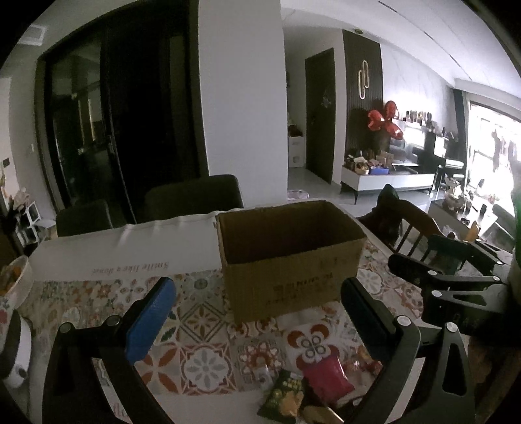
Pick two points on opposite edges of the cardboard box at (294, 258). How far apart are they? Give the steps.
Real size ≈ 20.1 cm
Edges: (286, 204), (302, 308)
Apparent size = sqrt((302 - 286)^2 + (308 - 204)^2) = 105 px
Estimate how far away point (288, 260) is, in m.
0.263
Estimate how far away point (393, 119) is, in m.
2.097
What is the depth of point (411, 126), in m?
2.194
